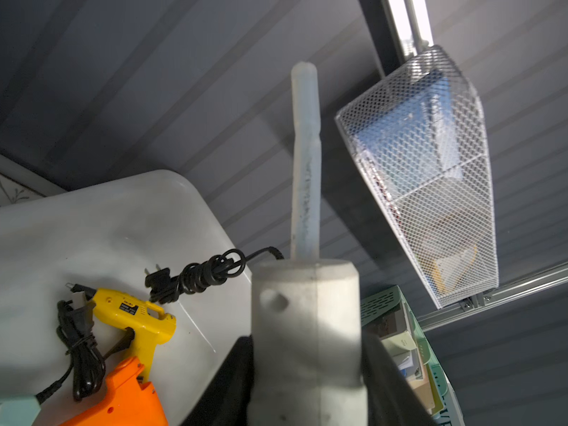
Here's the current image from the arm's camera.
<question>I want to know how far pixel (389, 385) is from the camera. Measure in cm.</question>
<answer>6.4 cm</answer>
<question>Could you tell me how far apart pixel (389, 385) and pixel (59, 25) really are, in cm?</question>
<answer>37.6 cm</answer>
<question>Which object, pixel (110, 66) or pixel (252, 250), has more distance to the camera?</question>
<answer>Pixel (252, 250)</answer>
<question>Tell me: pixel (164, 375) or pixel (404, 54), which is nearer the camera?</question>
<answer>Pixel (404, 54)</answer>
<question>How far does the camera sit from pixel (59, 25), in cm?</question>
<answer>25.1 cm</answer>
